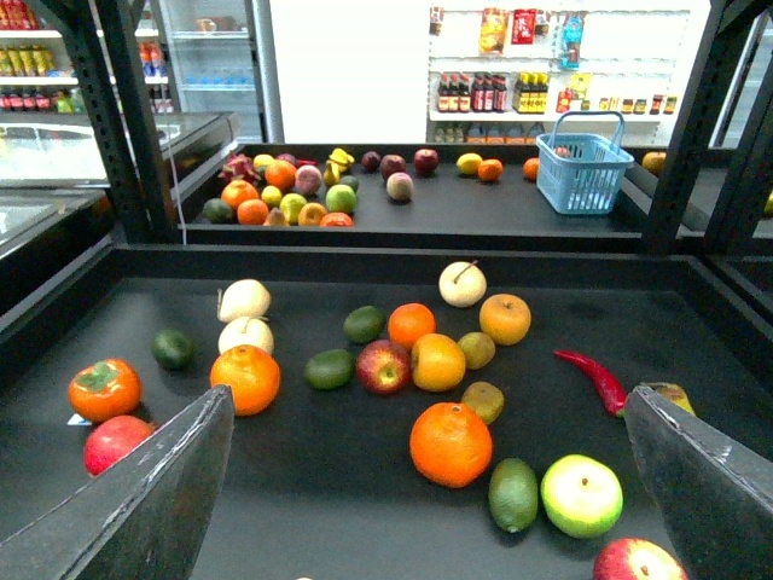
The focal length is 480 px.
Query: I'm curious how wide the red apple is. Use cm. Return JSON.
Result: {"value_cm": 7.6}
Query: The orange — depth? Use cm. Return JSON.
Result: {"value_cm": 54.5}
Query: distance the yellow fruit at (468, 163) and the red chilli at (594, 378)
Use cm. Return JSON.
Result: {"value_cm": 103.3}
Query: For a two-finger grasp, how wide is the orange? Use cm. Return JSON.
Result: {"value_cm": 9.8}
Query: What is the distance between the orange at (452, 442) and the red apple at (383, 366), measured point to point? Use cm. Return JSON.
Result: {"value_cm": 17.1}
